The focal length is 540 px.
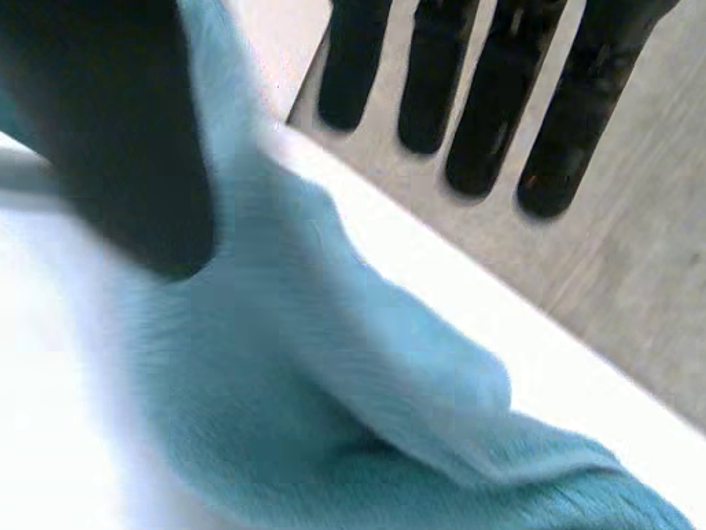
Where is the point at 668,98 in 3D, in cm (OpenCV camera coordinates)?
(35.2, -18.6, 58.4)

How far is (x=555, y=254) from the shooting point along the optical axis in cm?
66.9

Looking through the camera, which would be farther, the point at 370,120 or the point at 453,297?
the point at 370,120

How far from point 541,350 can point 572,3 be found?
16.92 inches

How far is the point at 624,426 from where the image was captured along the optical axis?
0.508m

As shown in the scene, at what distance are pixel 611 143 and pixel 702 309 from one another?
0.689 ft

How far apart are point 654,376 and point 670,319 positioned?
0.220 ft

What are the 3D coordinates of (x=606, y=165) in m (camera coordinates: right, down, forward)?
(0.300, -0.118, 0.628)

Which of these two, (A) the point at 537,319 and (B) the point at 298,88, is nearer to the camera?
(A) the point at 537,319

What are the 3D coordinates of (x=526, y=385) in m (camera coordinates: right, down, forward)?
(0.161, 0.111, 0.504)

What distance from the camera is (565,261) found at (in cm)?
66.1

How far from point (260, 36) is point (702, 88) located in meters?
0.614

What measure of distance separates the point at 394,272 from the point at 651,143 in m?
0.325

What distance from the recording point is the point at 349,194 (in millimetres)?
772

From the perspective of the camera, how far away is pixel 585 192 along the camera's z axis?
64.6 cm

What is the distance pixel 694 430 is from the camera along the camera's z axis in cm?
56.9

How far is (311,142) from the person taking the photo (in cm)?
93.7

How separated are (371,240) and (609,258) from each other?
0.280 metres

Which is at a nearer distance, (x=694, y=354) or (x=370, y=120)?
(x=694, y=354)

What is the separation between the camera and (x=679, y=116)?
0.578 meters

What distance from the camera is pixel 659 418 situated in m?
0.556
